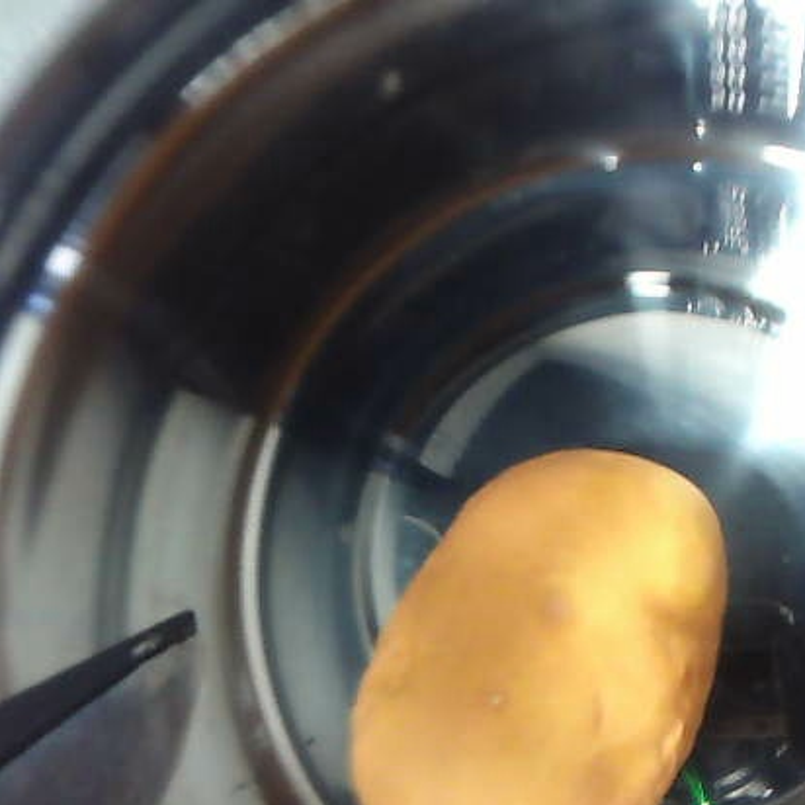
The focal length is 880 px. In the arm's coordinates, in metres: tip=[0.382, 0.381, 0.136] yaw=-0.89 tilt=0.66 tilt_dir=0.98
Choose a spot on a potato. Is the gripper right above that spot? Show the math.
Potato: at (548, 665)
Spot straight below the gripper: (521, 638)
Error right in the picture ≈ 0.005 m
Error up in the picture ≈ -0.004 m
Picture right, in the arm's axes = (cos(yaw), sin(yaw)) = (cos(-0.89), sin(-0.89)) = (0.629, -0.777)
Picture up, in the arm's axes = (-sin(yaw), cos(yaw)) = (0.777, 0.629)
Move = error right × picture right + error up × picture up = 0.005 × (0.629, -0.777) + (-0.004) × (0.777, 0.629) = (0.000, -0.006) m
Target = tip + move = (0.382, 0.381) + (0.000, -0.006) = (0.382, 0.375) m
Distance to move = √(0.000² + (-0.006)²) = 0.006 m
Lined up (within 0.02 m)? 0.006 < 0.02, so yes
